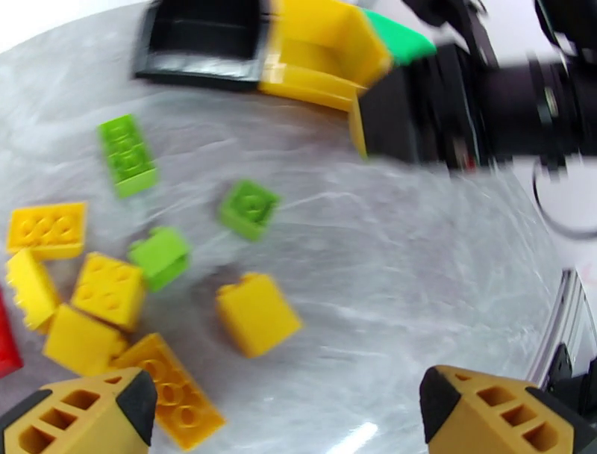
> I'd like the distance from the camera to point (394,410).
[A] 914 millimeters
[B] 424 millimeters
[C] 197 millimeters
C
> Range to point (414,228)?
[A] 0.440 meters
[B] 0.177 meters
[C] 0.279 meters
C
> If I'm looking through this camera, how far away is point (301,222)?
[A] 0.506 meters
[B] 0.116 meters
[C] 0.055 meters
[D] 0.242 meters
D
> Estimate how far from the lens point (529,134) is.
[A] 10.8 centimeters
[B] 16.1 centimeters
A
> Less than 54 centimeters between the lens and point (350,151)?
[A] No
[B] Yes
B
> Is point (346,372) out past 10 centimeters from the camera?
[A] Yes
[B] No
A
